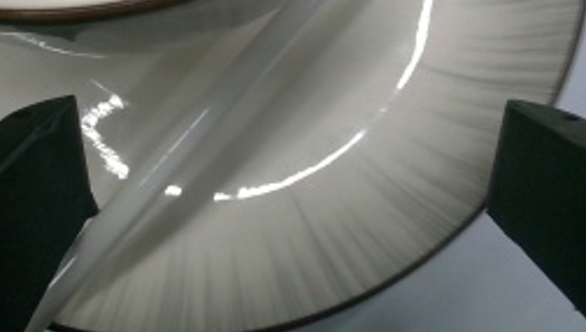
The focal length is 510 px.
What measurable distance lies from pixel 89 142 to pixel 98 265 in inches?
1.21

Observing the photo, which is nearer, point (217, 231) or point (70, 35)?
point (70, 35)

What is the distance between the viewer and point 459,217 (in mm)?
107

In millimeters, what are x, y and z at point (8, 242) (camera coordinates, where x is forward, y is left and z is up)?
(68, 40, -11)

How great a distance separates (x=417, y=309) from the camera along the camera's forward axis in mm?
134

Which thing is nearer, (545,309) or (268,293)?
(268,293)

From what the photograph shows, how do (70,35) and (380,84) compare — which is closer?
(70,35)

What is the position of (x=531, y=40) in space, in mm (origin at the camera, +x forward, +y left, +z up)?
(114, -53, 28)

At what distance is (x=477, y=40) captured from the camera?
0.404 feet

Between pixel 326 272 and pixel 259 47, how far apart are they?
5.8cm

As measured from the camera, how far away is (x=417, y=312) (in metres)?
0.13

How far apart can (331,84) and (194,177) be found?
0.137ft

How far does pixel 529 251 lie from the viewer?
87 mm

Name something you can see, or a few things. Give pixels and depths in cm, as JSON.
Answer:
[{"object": "plate", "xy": [415, 196], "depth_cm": 11.6}]

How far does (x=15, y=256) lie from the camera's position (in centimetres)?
7.0

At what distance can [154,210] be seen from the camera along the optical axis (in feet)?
0.40

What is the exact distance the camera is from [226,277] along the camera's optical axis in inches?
4.47

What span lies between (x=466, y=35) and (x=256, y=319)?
0.08m
